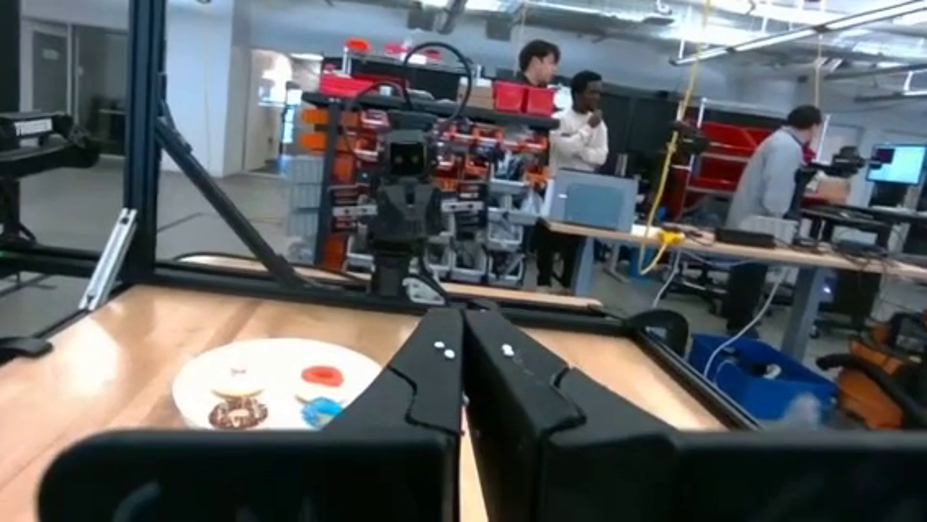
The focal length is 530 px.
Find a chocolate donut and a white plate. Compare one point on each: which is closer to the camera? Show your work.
Chocolate donut: at (239, 413), depth ≈ 43.6 cm
White plate: at (272, 359), depth ≈ 54.2 cm
Depths: 43.6 < 54.2
Closer: chocolate donut
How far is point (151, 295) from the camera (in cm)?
70.7
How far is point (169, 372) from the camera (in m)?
0.517
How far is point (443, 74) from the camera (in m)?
2.554
